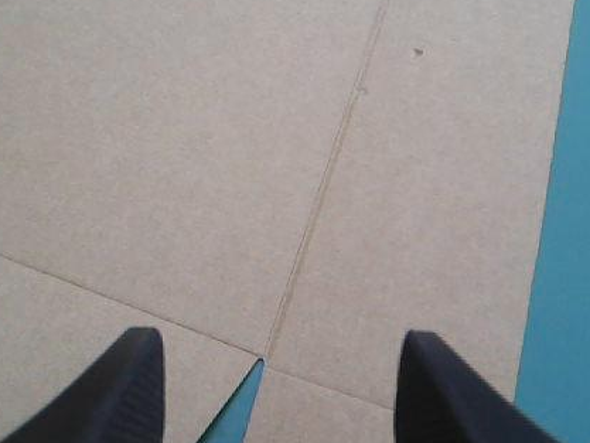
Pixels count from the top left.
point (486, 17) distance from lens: 384mm.
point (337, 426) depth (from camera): 279mm.
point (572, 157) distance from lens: 346mm.
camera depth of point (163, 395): 120mm.
